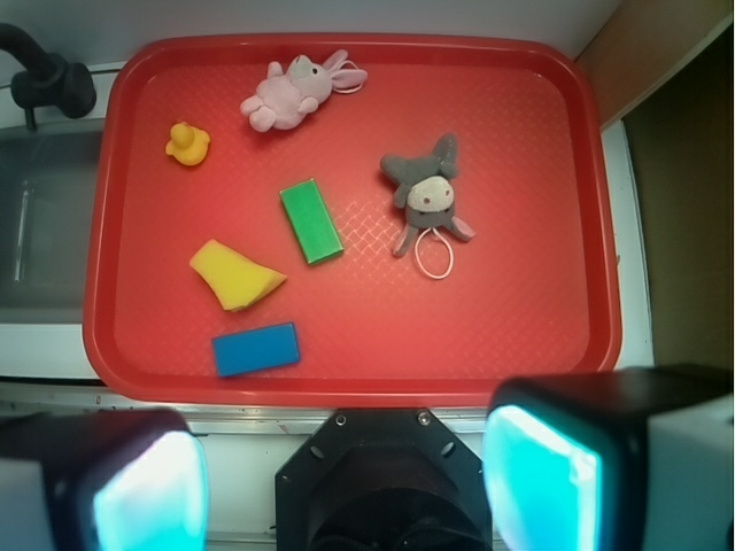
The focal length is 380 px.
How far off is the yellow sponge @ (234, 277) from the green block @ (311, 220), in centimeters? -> 6.9
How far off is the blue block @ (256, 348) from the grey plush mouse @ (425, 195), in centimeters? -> 16.1
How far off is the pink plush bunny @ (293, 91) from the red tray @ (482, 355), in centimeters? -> 24.4
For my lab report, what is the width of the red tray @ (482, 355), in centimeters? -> 40.2
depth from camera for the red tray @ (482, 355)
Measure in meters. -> 0.284
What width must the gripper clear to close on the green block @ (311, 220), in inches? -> 1.1
